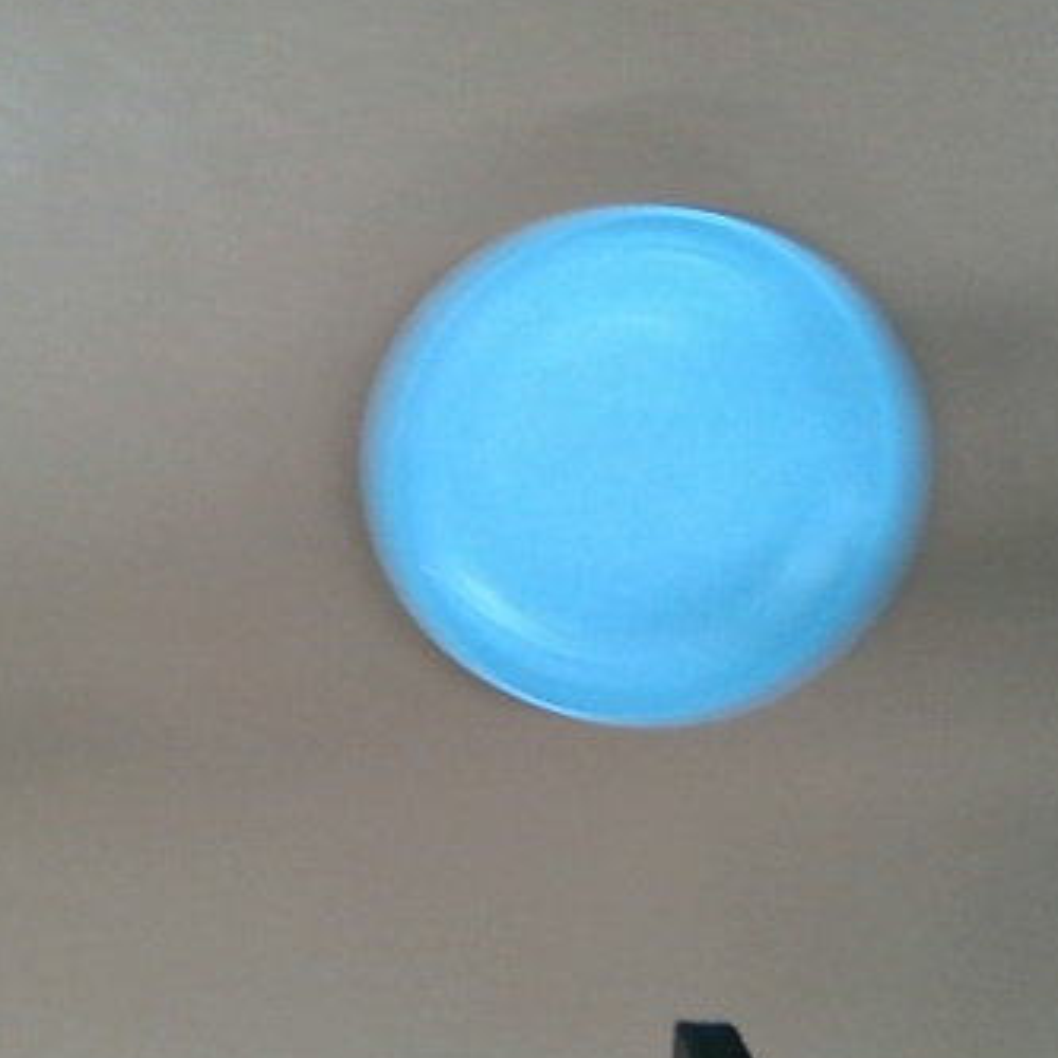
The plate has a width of 21.7 cm.
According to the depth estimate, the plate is 47.6 cm from the camera.
